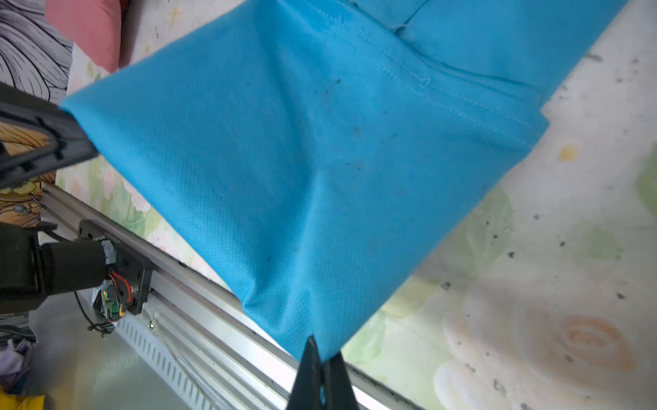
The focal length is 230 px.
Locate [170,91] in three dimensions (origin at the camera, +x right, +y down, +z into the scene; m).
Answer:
(-0.076, -0.059, 0.115)

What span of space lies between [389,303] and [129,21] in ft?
1.589

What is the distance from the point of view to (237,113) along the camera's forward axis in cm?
12.6

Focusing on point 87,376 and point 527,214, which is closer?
point 527,214

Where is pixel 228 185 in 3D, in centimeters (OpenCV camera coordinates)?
(-4.7, -1.5, 11.6)

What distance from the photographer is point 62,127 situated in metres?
0.102

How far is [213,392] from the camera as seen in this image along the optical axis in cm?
24.5

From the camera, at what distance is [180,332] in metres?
0.269

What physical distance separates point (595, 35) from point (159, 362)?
1.521 ft

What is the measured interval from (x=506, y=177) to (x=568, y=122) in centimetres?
3.8

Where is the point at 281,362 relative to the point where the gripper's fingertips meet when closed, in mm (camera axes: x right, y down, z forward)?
(-36, 74, 115)

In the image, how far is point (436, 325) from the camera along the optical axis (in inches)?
6.08

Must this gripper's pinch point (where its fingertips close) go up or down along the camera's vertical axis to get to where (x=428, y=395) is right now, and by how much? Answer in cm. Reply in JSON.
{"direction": "down", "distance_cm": 6.3}

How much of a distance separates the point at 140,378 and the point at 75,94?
349mm

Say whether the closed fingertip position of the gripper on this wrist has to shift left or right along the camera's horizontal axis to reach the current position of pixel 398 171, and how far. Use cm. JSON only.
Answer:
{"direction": "right", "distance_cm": 4.4}

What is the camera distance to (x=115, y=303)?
12.50 inches

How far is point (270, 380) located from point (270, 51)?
0.827 ft

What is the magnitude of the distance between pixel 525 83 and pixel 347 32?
106mm

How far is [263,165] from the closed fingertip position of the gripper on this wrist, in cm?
8.9

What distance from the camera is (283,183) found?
12.9 cm

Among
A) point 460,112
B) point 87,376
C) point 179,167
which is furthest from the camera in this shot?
point 87,376

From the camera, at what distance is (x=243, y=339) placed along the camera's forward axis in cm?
23.0

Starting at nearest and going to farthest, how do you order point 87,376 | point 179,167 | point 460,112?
1. point 179,167
2. point 460,112
3. point 87,376

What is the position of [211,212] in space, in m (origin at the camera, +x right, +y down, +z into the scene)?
(-0.053, -0.002, 0.110)

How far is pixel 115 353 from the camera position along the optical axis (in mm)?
333

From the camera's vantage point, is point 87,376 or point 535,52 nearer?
point 535,52
